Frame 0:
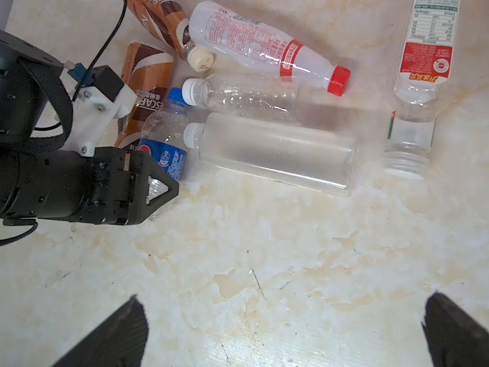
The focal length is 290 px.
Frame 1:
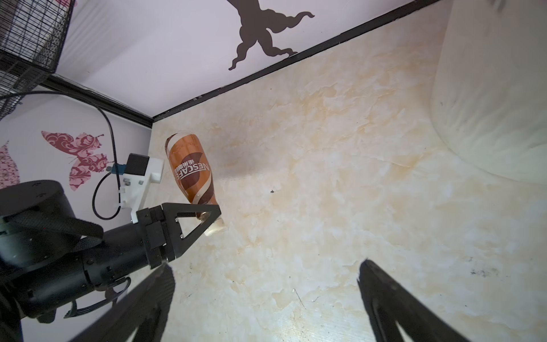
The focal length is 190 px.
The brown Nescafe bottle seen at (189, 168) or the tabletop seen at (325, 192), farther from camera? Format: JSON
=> {"estimate": "tabletop"}
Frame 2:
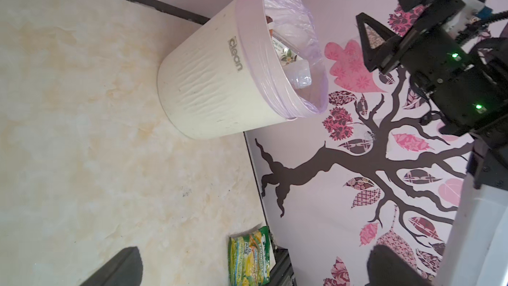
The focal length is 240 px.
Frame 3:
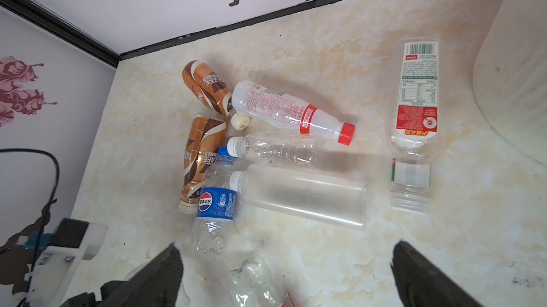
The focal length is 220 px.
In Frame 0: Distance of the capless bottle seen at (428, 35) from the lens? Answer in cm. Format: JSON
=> {"estimate_cm": 26.8}
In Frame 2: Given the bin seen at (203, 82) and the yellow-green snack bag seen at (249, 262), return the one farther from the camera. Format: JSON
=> {"estimate": "yellow-green snack bag"}
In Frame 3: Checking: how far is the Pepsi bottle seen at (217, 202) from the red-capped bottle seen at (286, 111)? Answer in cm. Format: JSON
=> {"estimate_cm": 16.8}
